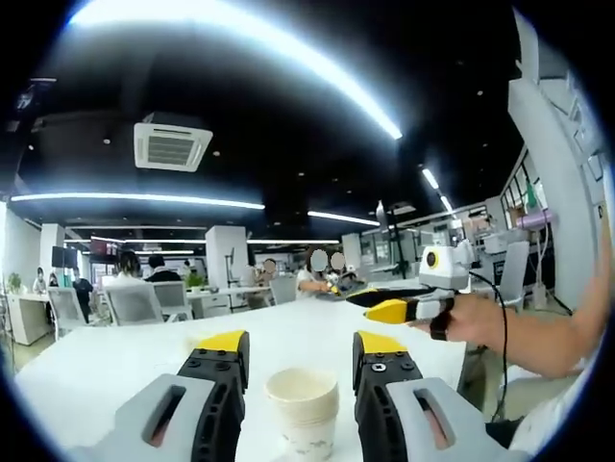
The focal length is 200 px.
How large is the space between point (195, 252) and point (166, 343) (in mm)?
5484

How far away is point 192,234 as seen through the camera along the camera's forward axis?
5361 mm

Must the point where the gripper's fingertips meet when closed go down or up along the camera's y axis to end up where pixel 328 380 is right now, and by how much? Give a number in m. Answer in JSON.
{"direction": "down", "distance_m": 0.082}

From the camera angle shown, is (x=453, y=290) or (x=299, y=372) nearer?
(x=299, y=372)

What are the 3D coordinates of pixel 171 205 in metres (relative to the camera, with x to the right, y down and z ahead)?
(-2.912, -0.767, 3.700)

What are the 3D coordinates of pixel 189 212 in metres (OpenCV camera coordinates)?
(-2.704, -0.667, 4.195)

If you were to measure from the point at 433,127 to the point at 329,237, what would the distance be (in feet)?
12.143

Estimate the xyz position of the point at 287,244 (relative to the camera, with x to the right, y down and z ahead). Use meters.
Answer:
(-0.461, 0.111, 5.369)

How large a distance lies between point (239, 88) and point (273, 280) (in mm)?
1971

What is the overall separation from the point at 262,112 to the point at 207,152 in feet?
3.343

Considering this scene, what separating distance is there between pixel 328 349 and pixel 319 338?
0.107m

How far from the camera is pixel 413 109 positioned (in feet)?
6.291

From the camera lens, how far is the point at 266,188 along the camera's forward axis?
3.680 metres

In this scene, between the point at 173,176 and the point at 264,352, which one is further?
the point at 173,176

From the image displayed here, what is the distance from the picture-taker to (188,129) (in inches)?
63.52

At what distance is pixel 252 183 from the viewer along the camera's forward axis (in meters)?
3.427

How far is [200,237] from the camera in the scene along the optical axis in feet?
17.839

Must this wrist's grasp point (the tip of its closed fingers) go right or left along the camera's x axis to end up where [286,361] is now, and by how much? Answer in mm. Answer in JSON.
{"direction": "left", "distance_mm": 44}

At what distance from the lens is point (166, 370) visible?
0.351 m

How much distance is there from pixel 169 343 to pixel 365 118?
2.793 meters

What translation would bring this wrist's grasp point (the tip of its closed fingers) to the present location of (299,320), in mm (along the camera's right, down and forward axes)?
(-24, 311, 758)

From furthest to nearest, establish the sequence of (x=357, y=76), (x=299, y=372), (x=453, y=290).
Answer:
(x=357, y=76)
(x=453, y=290)
(x=299, y=372)

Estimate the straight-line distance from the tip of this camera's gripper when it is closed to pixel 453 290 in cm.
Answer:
23.1

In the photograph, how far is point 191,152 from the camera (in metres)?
2.017

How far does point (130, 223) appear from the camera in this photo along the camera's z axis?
3.989 meters

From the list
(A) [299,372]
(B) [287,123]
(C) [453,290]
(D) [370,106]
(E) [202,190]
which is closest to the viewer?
(A) [299,372]

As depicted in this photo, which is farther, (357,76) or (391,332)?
(357,76)
